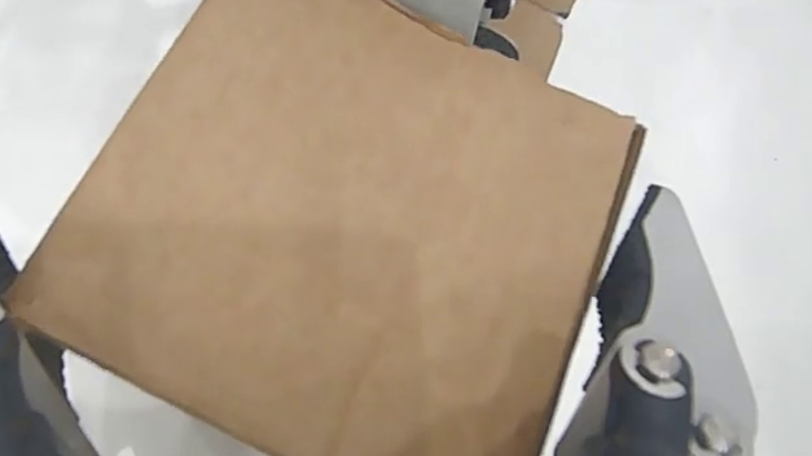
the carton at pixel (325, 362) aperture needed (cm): 8
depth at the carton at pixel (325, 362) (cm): 9
